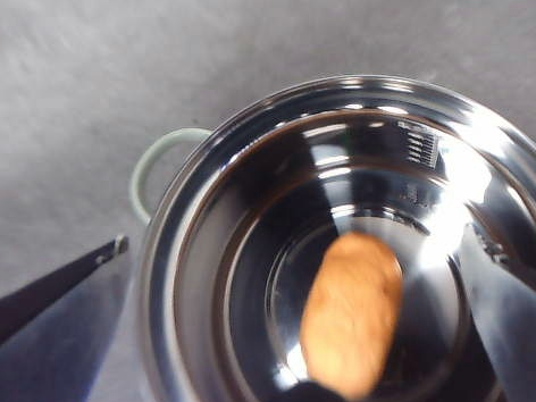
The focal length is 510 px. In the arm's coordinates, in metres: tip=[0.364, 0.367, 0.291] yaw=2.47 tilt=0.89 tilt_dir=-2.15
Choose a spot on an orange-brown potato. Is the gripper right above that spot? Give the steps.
Orange-brown potato: pixel (354, 298)
Where the gripper would land: (332, 350)
Error right in the image: about 0.013 m
Error up in the image: about 0.026 m
Image right, in the arm's axes = (cos(yaw), sin(yaw)) = (cos(2.47), sin(2.47)) = (-0.783, 0.622)
Image up, in the arm's axes = (-sin(yaw), cos(yaw)) = (-0.622, -0.783)
Move = error right * image right + error up * image up = 0.013 * (-0.783, 0.622) + 0.026 * (-0.622, -0.783) = (-0.026, -0.012) m
New position = tip + move = (0.364, 0.367) + (-0.026, -0.012) = (0.338, 0.355) m
Distance to move = sqrt((-0.026)^2 + (-0.012)^2) = 0.029 m
Lined up (within 0.02 m)? 0.029 >= 0.02, so no
